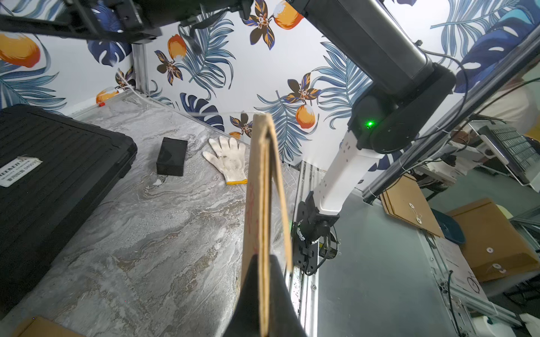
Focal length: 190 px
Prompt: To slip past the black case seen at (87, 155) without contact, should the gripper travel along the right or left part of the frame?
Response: right

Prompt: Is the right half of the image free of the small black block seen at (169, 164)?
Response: yes

